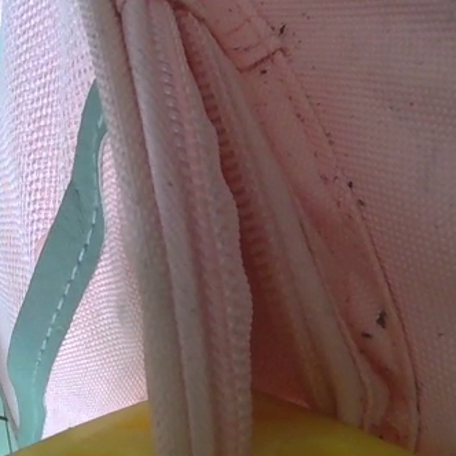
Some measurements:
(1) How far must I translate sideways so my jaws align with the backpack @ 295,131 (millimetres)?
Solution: right: 16 mm
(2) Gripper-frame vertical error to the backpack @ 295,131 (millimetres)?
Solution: up: 45 mm
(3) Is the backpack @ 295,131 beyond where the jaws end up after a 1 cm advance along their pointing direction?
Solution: yes
